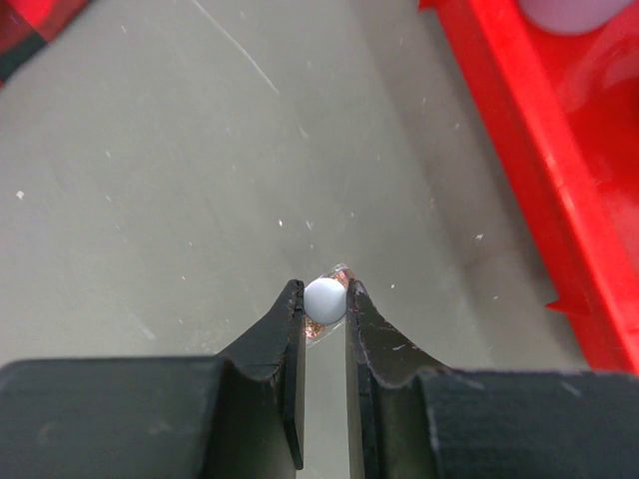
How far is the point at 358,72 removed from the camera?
0.746 ft

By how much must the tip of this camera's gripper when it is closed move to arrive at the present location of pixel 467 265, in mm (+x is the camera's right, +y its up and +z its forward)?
(78, 5, 65)

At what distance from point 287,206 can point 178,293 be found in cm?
8.3

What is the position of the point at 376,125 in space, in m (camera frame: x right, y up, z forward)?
(0.030, 0.066, 0.224)

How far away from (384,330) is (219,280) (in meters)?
0.15

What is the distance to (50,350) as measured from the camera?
9.26 inches

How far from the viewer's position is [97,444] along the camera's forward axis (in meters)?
0.03

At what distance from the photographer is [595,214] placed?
0.14 m

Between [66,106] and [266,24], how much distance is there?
0.14 metres

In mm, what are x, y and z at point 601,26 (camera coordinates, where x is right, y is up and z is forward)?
(151, 116, 210)

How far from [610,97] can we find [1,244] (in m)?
0.37

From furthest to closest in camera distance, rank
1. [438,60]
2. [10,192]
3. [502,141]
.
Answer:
[10,192] > [438,60] > [502,141]

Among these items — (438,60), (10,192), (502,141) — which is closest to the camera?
(502,141)

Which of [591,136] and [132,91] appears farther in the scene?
[132,91]

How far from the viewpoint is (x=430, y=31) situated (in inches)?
8.85

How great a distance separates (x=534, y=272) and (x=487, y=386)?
0.670 ft

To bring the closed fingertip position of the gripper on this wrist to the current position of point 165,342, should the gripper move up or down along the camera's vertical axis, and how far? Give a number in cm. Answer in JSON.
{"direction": "down", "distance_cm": 4.1}

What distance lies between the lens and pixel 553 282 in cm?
20.5

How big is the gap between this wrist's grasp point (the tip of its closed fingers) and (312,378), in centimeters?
9.1

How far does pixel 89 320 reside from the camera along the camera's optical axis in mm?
234

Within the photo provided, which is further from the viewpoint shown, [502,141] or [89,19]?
[89,19]

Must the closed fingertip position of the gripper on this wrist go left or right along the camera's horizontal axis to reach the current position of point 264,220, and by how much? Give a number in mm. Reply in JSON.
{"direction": "left", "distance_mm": 36}

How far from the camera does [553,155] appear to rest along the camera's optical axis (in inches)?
5.44

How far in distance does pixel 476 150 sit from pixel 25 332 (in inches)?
11.46

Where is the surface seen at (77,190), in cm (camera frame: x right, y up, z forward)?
(-15.4, 3.1, 24.1)

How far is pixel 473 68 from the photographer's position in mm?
196
